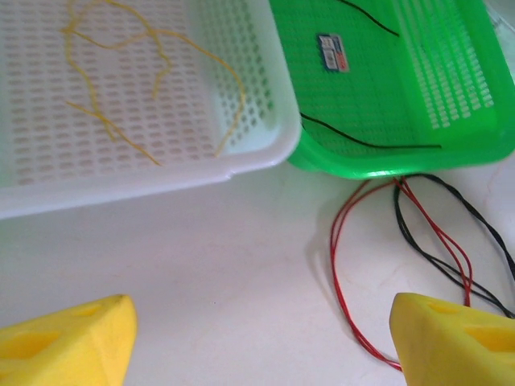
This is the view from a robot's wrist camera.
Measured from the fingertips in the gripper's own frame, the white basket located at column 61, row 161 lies 17 cm to the left, 2 cm down and 19 cm forward.
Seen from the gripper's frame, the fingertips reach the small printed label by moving 9 cm to the right, 7 cm up and 37 cm forward.
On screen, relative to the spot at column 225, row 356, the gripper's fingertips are higher.
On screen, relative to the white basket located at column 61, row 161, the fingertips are lower.
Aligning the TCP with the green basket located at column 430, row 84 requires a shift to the right.
